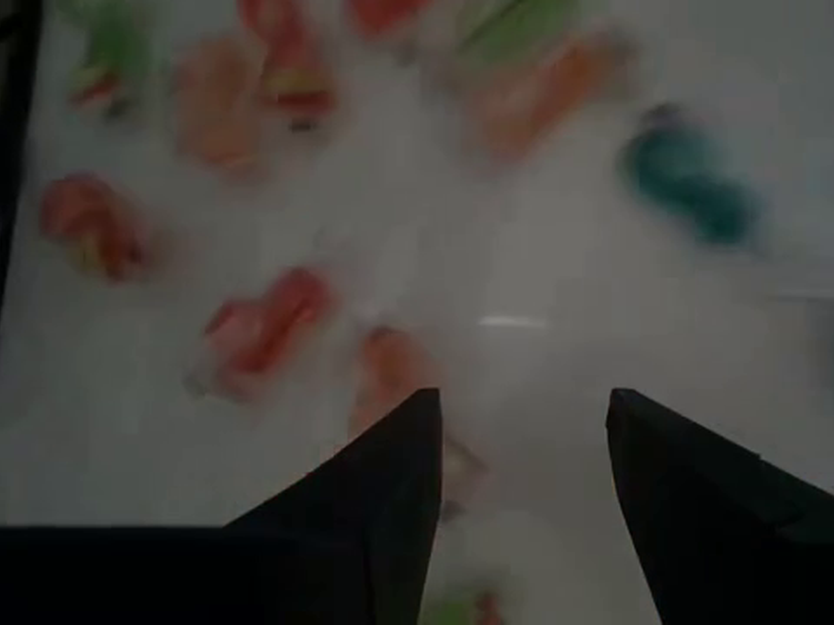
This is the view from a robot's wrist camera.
shift to point the jaws at the red packet at (87,219) (centimetres; positive means right and up)	(-16, +2)
fingertip advance needed to reach the red packet at (87,219) (centimetres)	11
